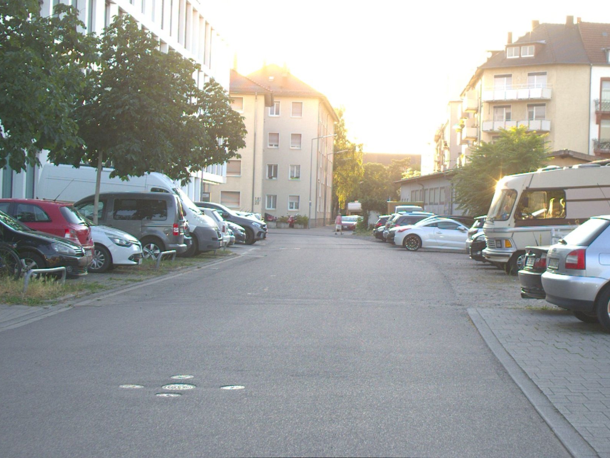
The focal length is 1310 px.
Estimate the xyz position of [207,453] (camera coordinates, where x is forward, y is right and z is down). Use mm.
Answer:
(8019, -601, 1368)

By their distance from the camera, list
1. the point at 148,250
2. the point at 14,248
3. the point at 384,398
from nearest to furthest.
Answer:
the point at 384,398 < the point at 14,248 < the point at 148,250

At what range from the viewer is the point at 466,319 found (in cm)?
1712

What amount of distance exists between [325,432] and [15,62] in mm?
12769

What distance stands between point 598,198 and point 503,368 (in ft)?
64.0

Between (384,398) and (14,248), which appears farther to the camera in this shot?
(14,248)

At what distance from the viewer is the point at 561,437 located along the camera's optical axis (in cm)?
864

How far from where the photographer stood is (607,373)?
1175 cm

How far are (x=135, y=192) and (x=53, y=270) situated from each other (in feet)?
42.8

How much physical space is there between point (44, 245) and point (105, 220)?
245 inches

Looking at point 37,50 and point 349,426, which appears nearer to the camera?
point 349,426

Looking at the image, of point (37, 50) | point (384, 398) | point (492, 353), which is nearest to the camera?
point (384, 398)

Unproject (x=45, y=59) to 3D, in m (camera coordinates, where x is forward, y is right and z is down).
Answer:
(19.85, -3.94, -2.55)

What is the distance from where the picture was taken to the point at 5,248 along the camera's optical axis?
2137 cm

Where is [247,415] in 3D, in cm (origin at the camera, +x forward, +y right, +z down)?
(929, -41, 131)

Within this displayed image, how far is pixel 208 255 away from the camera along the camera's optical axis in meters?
36.4

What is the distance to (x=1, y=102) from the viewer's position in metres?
19.7

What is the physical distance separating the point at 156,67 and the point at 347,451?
23.5 m

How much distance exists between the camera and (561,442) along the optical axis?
8.54 metres

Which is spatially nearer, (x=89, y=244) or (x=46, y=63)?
(x=46, y=63)

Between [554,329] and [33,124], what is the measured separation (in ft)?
28.9

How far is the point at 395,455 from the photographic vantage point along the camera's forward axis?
7985 mm

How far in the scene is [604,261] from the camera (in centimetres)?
1515
